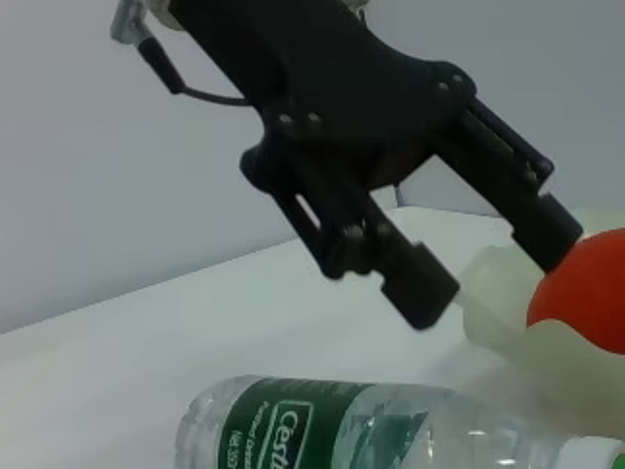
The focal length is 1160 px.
Q: If you stretched a string from the bottle located at x=386, y=468 straight to pixel x=76, y=116, how long would it be?
A: They're about 0.596 m apart.
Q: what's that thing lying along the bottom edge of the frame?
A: It's a clear plastic bottle with a green label, lying on its side.
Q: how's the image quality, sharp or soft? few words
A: Slightly soft, a bit grainy
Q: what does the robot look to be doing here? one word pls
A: Grasping
Q: Could you check if the bottle located at x=386, y=468 is closer to the camera than 0.2 m?
A: No
Q: Please tell me the depth of pixel x=402, y=423 as seen from the camera.
A: Close to 0.378 m.
Q: how much behind pixel x=610, y=462 is pixel x=76, y=116
A: Something like 0.582 m.
